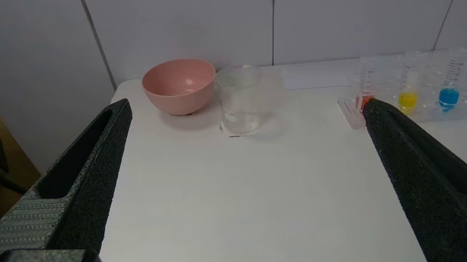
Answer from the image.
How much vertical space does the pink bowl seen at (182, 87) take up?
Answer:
7.1 centimetres.
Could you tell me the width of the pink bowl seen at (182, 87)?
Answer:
13.7 centimetres.
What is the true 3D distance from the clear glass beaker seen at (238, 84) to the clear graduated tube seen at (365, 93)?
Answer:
26.2 centimetres.
